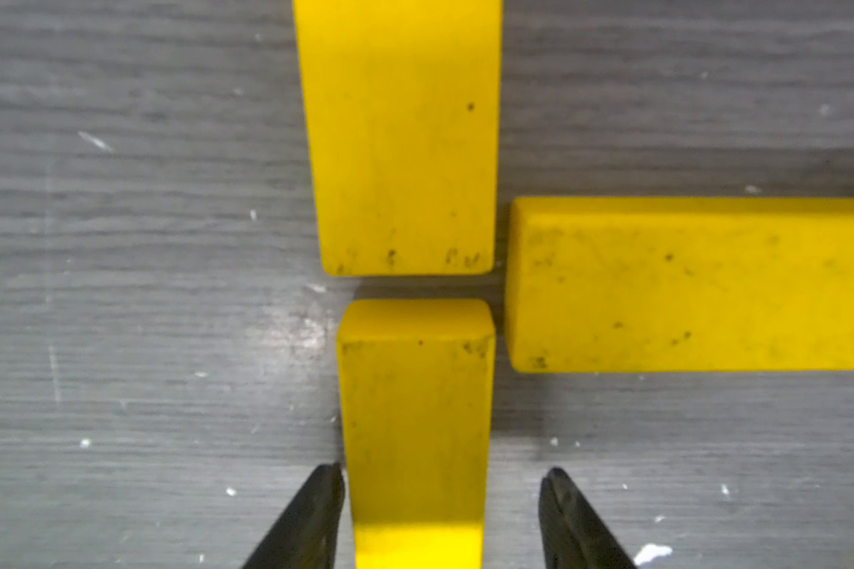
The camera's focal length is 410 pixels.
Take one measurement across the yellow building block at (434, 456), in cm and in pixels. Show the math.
Real size ≈ 2.7 cm
Edges: (346, 456), (487, 456)
Apparent size = 487 - 346 = 141 px
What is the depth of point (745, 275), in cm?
6.8
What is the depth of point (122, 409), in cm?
9.3
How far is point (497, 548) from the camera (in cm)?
11.0
